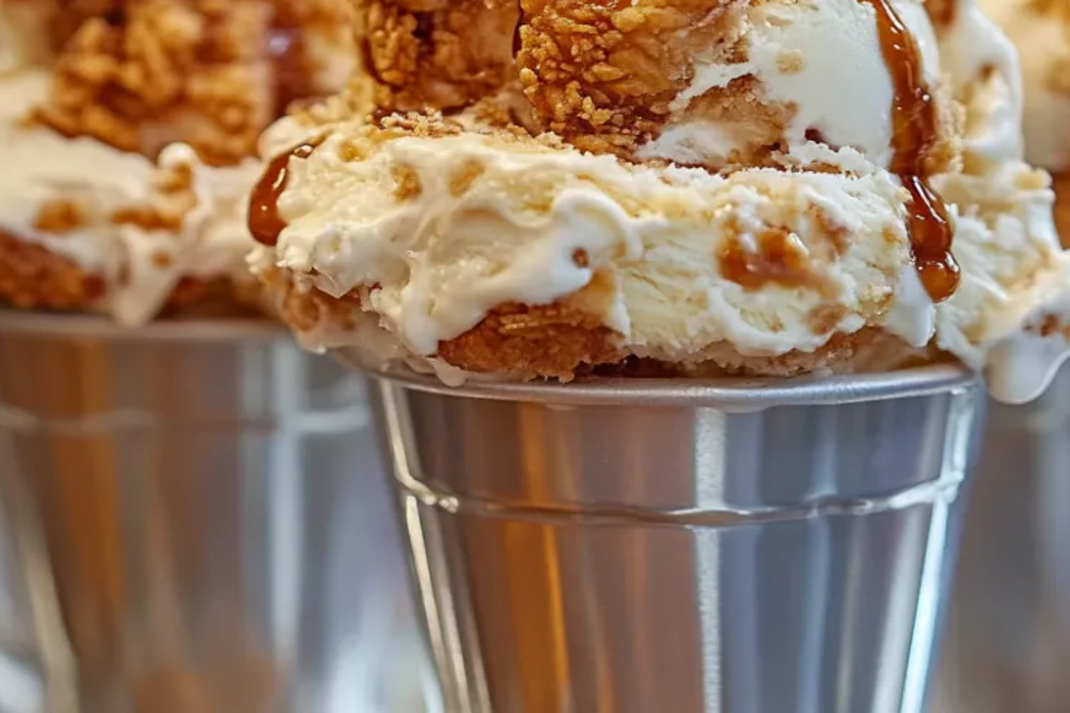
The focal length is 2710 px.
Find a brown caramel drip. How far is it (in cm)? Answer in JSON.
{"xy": [896, 42], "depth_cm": 36.6}
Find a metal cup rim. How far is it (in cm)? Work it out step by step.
Pixel: (682, 387)
Edge pixels: (332, 355), (975, 387)
Apparent size = √((975 - 332)² + (387 - 355)²) = 644 px
Actual size ≈ 8.3 cm
Distance from the camera = focal length · actual size / apparent size = 2710 · 8.3 / 644 = 34.9 cm
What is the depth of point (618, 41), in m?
0.355
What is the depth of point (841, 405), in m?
0.360
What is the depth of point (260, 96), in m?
0.442
